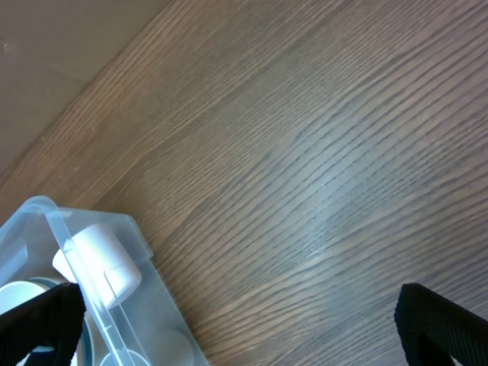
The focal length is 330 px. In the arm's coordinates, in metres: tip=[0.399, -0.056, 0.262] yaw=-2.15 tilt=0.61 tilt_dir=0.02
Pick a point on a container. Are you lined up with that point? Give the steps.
Container: at (139, 324)
Spot straight below the gripper: (330, 231)
Gap right in the picture ≈ -0.193 m
Gap up in the picture ≈ -0.101 m
Picture right, in the arm's axes = (cos(yaw), sin(yaw)) = (cos(-2.15), sin(-2.15)) = (-0.547, -0.837)
Picture up, in the arm's axes = (-sin(yaw), cos(yaw)) = (0.837, -0.547)
Move = gap right × picture right + gap up × picture up = -0.193 × (-0.547, -0.837) + (-0.101) × (0.837, -0.547) = (0.021, 0.217) m
Target = tip + move = (0.399, -0.056) + (0.021, 0.217) = (0.420, 0.161) m
Distance to move = √(0.021² + 0.217²) = 0.218 m
Lined up (within 0.02 m)? 0.218 ≥ 0.02, so no
